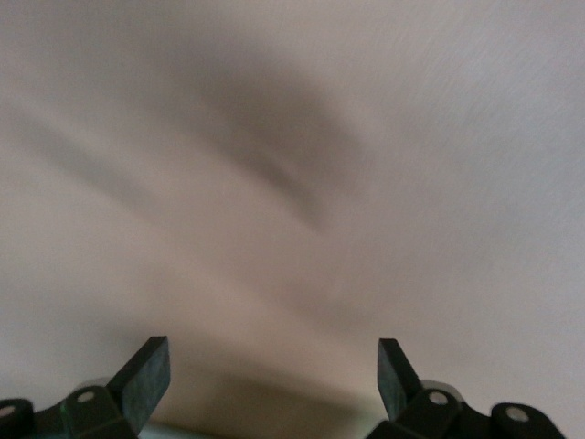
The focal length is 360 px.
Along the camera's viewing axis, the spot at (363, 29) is 138 millimeters out.
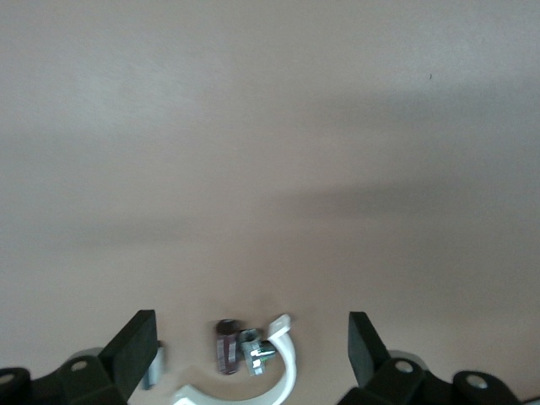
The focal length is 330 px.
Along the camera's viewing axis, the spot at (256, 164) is 345 millimeters out.
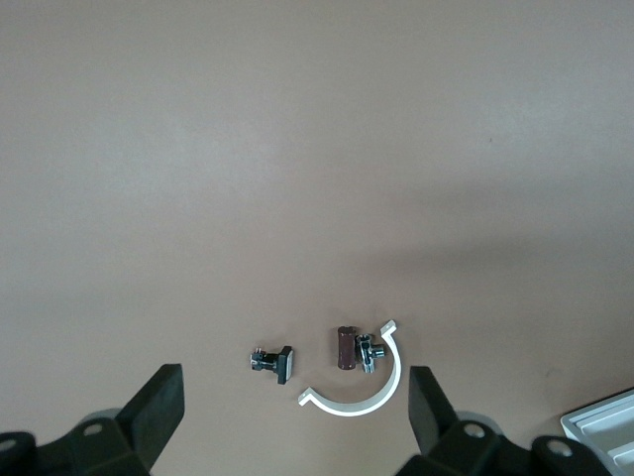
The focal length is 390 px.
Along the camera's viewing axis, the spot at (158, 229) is 583 millimeters out.
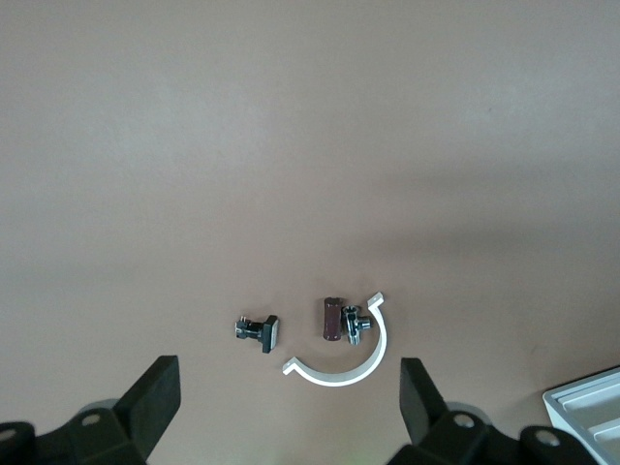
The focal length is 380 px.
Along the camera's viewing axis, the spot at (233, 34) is 501 millimeters out.
